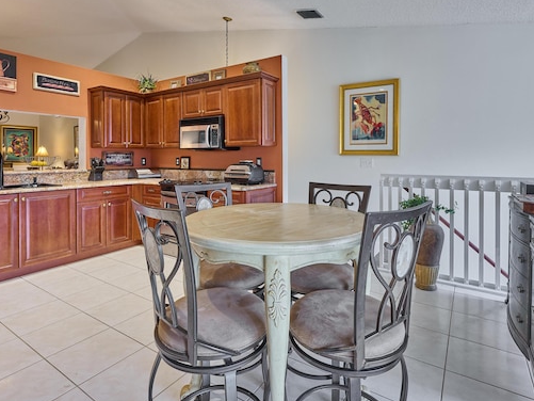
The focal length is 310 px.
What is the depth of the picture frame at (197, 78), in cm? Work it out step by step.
Endpoints: (185, 81), (209, 76)
Real size: about 38.1 cm
Size in pixels = sqrt((209 - 185)^2 + (81 - 76)^2) = 25 px
Distance from the camera = focal length * real size / size in pixels = 310 * 38.1 / 25 = 472.4 cm
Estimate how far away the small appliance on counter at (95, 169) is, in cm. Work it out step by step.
Endpoints: (98, 157), (95, 181)
Real size: about 32.8 cm
Size in pixels = sqrt((98 - 95)^2 + (181 - 157)^2) = 24 px
Distance from the camera = focal length * real size / size in pixels = 310 * 32.8 / 24 = 423.7 cm
